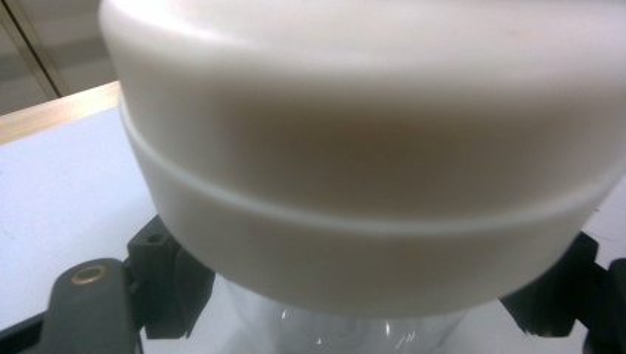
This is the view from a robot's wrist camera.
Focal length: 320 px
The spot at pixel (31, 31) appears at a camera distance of 0.999m.
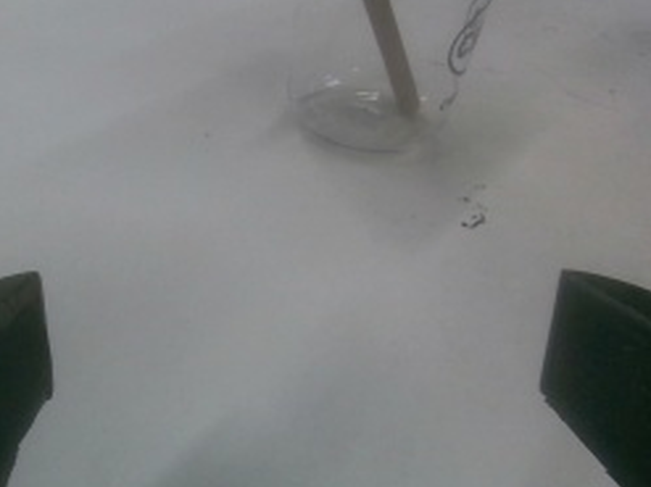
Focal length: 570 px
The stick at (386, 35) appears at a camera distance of 0.207m.
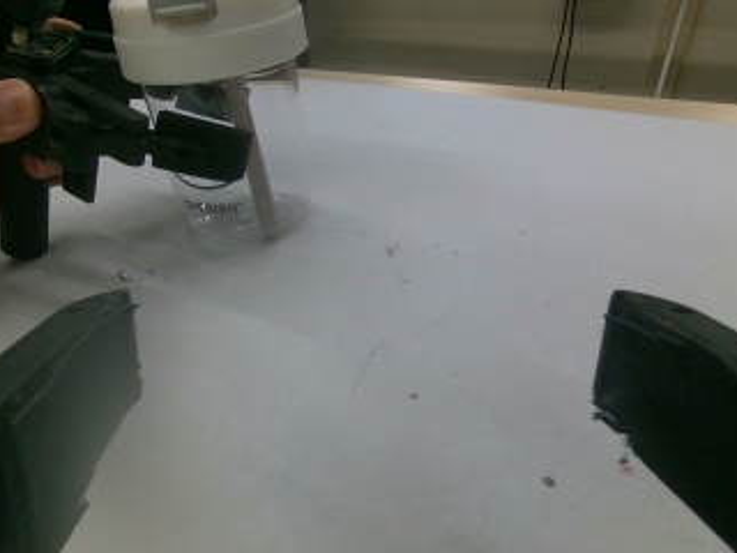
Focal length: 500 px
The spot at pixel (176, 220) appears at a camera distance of 0.279m.
